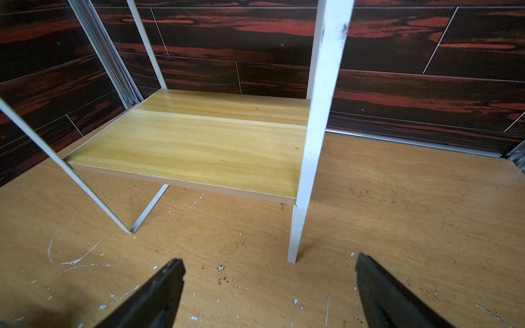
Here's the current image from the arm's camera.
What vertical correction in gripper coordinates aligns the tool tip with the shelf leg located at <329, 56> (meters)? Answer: 0.091 m up.
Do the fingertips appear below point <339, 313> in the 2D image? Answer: No.
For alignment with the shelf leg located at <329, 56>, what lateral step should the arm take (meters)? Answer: 0.031 m right.
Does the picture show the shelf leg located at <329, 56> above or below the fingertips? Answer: Above.
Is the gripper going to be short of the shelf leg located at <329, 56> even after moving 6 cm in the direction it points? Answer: No.
